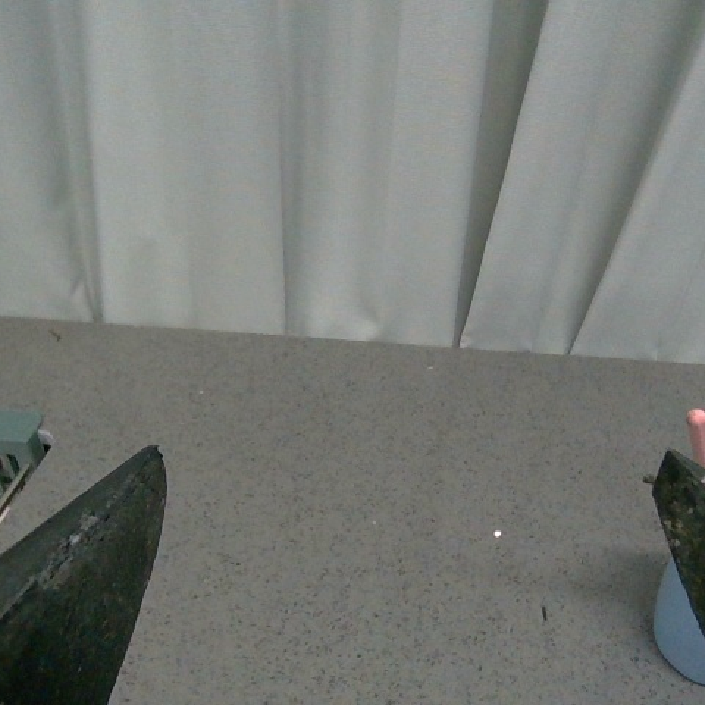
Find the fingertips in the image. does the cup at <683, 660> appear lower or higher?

In the image, the cup at <683, 660> appears lower than the fingertips.

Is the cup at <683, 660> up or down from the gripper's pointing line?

You'd move down.

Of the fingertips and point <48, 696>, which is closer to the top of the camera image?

The fingertips are closer to the top edge than point <48, 696>.

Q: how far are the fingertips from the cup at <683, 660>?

0.358 meters away.

